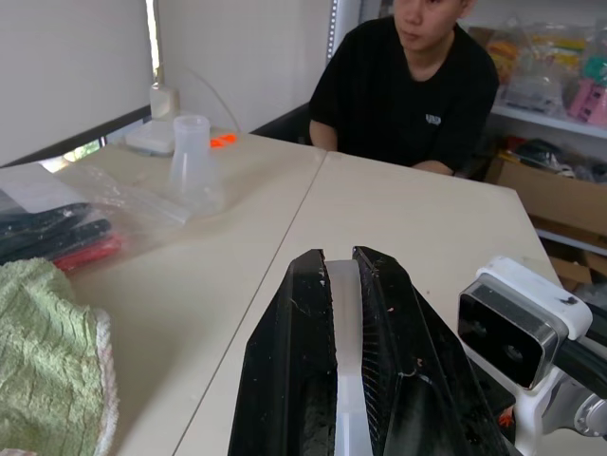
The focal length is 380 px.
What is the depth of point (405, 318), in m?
0.07
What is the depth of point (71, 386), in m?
0.27
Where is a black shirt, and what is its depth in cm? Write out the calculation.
Pixel: (391, 118)
Opposite edges: (325, 73), (490, 107)
Size in pixels = sqrt((490 - 325)^2 + (107 - 73)^2) = 168 px
Actual size ≈ 44.1 cm
Distance = focal length * actual size / size in pixels = 380 * 44.1 / 168 = 99.8 cm
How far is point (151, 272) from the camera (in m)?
0.43
